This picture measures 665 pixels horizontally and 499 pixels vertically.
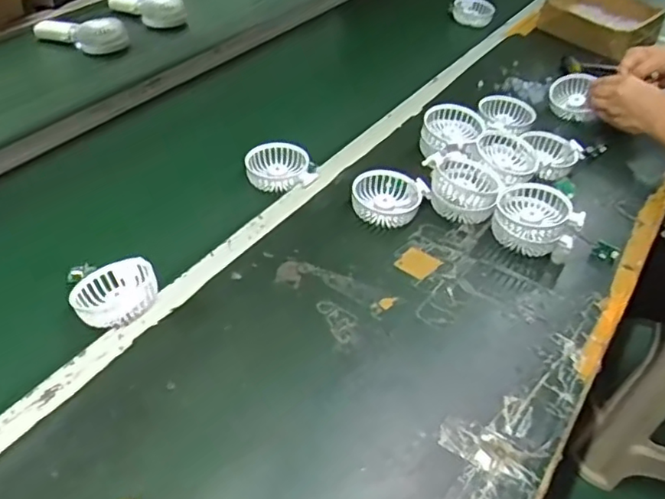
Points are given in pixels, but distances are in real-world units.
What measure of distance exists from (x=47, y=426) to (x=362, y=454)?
277 millimetres

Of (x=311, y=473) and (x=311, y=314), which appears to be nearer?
(x=311, y=473)

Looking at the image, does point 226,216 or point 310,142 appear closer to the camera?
point 226,216

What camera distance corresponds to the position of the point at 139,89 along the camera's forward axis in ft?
3.299

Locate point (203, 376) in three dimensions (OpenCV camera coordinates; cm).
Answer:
(-12.5, 12.4, 58.4)

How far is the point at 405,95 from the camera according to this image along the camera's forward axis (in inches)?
41.58

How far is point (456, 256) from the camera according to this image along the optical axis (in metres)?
0.738

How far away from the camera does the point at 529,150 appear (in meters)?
0.849

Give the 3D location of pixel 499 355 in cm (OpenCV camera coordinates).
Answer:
(17.5, 11.1, 63.3)

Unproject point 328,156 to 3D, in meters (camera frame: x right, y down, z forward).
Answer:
(-0.006, -0.140, 0.907)

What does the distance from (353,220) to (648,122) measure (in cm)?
50.9

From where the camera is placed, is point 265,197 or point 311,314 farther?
point 265,197

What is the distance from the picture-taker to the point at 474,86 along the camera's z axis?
1066mm

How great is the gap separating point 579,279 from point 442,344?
0.709 feet

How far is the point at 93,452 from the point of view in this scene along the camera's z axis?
0.515 m

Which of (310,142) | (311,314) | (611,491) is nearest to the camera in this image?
(311,314)

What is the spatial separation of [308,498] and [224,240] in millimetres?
337

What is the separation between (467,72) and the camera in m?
1.062

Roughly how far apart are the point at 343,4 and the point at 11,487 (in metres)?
1.162

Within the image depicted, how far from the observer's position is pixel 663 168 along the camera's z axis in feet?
2.978

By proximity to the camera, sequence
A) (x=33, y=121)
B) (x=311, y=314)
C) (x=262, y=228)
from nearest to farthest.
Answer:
(x=311, y=314) < (x=262, y=228) < (x=33, y=121)

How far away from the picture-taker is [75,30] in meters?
1.100

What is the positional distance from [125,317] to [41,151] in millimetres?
397
